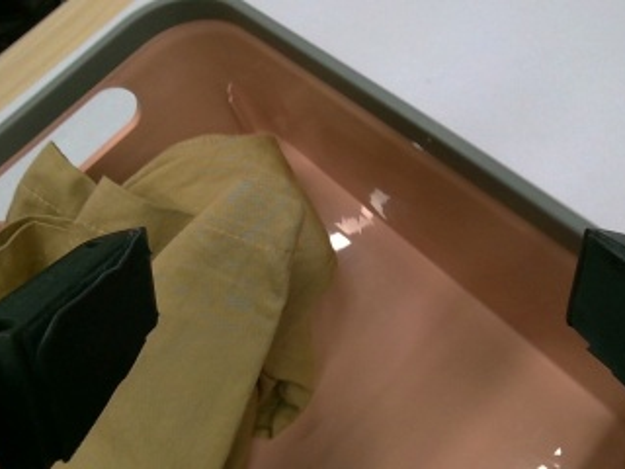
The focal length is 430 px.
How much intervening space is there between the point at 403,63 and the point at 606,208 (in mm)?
134

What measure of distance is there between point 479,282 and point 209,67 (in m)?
0.158

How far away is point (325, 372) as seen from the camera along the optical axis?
19.1 centimetres

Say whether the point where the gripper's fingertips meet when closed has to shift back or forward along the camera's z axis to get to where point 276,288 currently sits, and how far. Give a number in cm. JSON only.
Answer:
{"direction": "forward", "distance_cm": 3.2}

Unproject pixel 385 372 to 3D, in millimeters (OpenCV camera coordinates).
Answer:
(32, 60, 184)

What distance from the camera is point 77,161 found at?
28.2 cm

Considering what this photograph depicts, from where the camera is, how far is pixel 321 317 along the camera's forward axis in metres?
0.200

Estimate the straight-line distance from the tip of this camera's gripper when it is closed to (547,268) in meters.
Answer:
0.061

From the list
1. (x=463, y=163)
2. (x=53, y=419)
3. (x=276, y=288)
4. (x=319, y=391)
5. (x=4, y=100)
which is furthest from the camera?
(x=4, y=100)

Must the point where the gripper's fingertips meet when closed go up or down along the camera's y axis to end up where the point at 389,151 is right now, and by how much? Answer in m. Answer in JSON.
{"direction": "up", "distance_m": 0.032}

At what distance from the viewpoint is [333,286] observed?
20.4 centimetres

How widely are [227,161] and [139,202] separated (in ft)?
0.127

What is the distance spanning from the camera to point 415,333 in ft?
0.613

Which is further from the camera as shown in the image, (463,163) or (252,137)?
(252,137)

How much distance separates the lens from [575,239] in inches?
4.17

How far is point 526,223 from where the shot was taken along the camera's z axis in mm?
118

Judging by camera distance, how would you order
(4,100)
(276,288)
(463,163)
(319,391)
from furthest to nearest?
(4,100)
(319,391)
(276,288)
(463,163)

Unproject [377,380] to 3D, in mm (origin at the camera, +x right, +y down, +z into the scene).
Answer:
(29, 64, 184)

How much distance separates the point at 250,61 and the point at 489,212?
4.84 inches

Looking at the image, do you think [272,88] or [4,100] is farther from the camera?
[4,100]

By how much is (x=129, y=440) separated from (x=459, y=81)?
22.9 cm

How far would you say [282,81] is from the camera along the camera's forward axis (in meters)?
0.181

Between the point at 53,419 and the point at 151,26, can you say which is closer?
the point at 53,419

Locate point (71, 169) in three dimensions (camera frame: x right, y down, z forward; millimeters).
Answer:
(-95, -26, 172)

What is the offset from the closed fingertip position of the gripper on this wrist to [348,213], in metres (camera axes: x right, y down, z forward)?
(0.004, -0.012, 0.105)

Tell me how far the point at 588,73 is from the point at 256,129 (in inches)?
7.15

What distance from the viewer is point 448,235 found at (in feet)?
0.551
